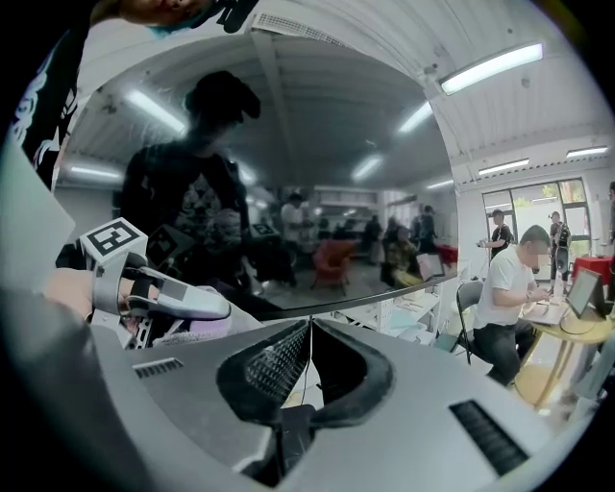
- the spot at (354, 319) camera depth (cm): 98.1
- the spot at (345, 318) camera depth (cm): 102.9
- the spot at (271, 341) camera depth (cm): 6.6
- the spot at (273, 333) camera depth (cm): 7.4
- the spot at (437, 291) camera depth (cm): 117.5
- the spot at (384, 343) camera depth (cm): 6.1
